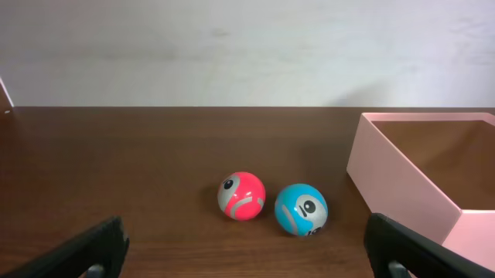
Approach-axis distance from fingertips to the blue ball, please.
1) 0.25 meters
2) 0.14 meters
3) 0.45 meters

2)

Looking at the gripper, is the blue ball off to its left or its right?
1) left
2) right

2)

